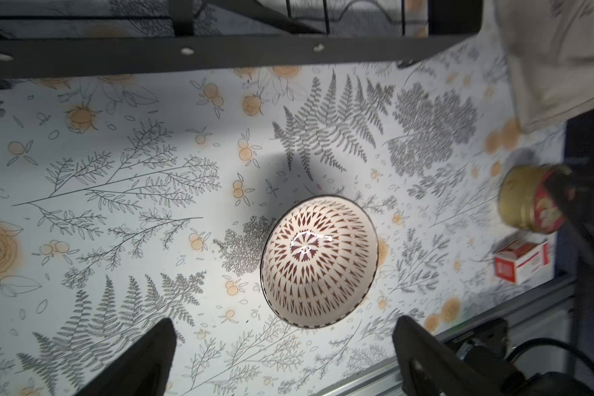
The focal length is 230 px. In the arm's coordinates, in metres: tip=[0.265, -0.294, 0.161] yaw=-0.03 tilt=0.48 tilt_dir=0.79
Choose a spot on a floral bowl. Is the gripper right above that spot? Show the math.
Floral bowl: at (320, 252)
Going straight down, the gripper lands at: (234, 234)
Error right in the image ≈ 0.090 m
Error up in the image ≈ -0.023 m
Image right, in the arm's axes = (cos(yaw), sin(yaw)) = (cos(-0.03), sin(-0.03)) = (1.000, -0.030)
Image up, in the arm's axes = (-sin(yaw), cos(yaw)) = (0.030, 1.000)
Move = error right × image right + error up × image up = 0.090 × (1.000, -0.030) + (-0.023) × (0.030, 1.000) = (0.089, -0.026) m
Goal = tip + move = (0.265, -0.294) + (0.089, -0.026) = (0.354, -0.320) m
Distance to move = √(0.089² + (-0.026)²) = 0.093 m
Lined up (within 0.02 m)? 0.093 ≥ 0.02, so no
